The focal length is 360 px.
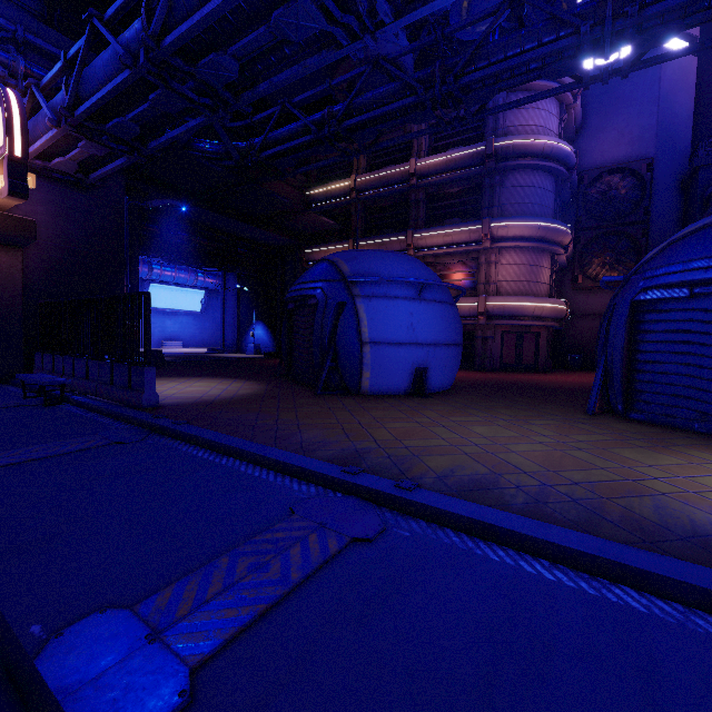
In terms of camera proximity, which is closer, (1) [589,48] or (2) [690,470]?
(2) [690,470]

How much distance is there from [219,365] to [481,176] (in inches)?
785

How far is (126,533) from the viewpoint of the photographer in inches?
137

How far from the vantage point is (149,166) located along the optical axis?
17125 mm

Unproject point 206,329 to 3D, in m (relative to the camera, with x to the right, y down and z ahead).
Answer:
(-19.18, -3.35, 45.62)

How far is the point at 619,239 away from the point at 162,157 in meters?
28.6

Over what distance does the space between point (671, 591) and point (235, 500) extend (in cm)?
417

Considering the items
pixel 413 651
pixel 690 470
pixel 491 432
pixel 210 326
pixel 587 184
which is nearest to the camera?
pixel 413 651

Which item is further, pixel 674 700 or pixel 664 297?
pixel 664 297

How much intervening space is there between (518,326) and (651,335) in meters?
14.5

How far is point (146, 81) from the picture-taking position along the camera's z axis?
396 inches

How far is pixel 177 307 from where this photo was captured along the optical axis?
41.7 metres

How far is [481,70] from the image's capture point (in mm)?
11930

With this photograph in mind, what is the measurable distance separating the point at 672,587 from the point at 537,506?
133 centimetres

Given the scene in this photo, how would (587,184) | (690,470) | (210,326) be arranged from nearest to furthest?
(690,470), (587,184), (210,326)

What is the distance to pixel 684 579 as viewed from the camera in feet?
9.24

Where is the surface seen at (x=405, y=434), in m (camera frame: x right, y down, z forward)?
(0.97, 1.54, 6.98)

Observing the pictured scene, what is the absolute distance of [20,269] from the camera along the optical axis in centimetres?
1277

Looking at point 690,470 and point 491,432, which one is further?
point 491,432

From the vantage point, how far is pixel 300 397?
10758 mm

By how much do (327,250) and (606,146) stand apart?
2151cm

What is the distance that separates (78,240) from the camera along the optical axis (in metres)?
16.6

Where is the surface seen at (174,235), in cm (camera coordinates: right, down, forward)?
(-1244, -825, 2434)
